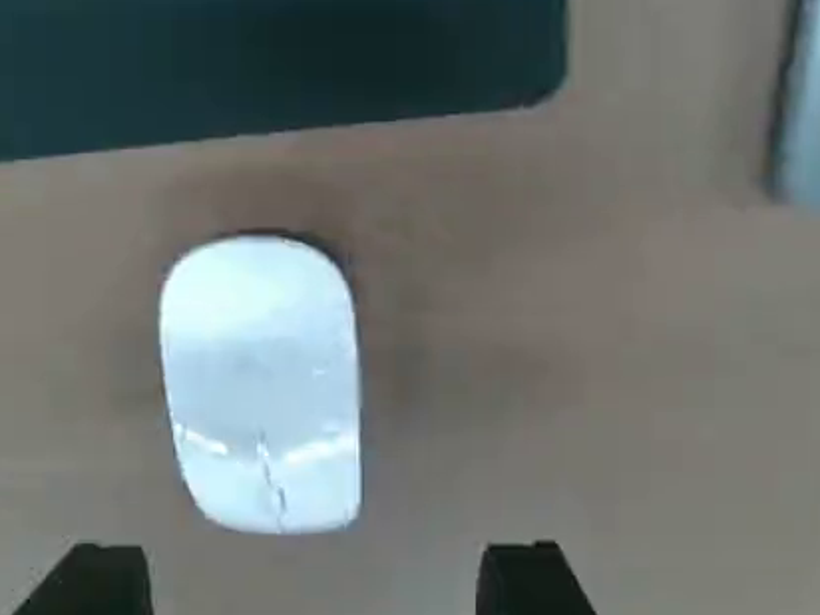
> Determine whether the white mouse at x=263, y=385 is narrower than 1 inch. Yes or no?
no
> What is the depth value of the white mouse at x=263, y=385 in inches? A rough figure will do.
9
